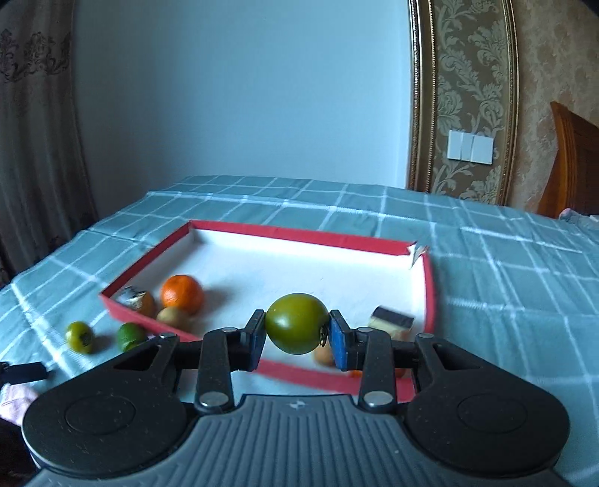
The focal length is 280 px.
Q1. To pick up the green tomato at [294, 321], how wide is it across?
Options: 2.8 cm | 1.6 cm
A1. 2.8 cm

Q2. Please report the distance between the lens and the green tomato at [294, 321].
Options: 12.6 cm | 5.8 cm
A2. 12.6 cm

